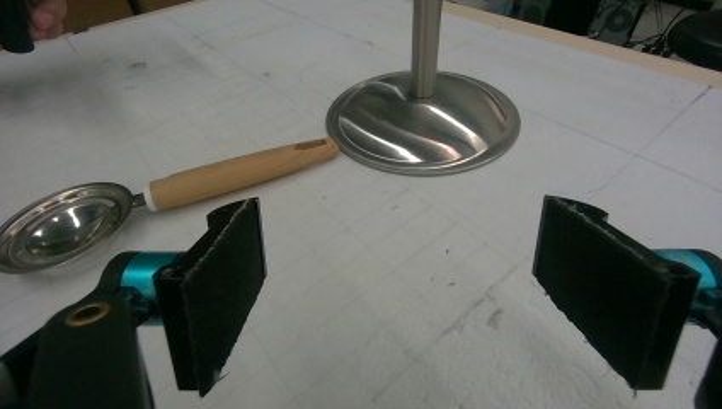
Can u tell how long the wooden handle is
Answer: 4.7 inches
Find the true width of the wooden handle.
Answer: 0.7 inches
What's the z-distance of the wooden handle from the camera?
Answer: 8.8 inches
